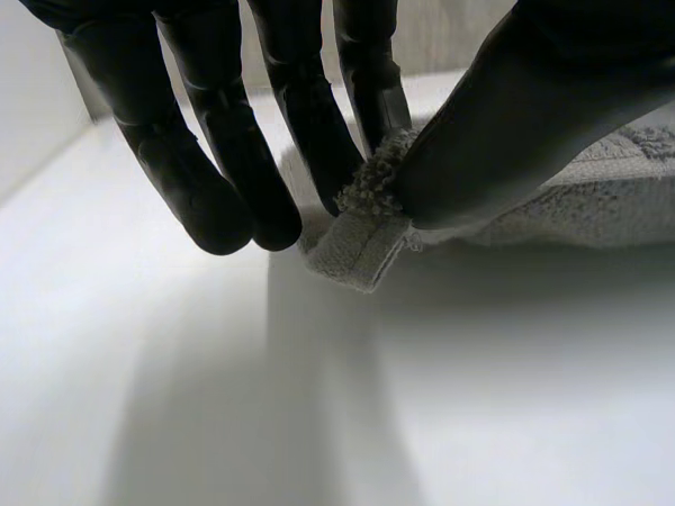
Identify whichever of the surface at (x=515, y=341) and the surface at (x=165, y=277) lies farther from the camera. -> the surface at (x=165, y=277)
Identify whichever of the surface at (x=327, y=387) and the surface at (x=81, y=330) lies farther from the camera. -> the surface at (x=81, y=330)
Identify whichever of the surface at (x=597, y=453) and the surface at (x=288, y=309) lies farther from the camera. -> the surface at (x=288, y=309)
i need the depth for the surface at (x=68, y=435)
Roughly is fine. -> 0.21 m
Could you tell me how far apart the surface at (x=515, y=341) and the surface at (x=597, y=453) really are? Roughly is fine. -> 0.06 m
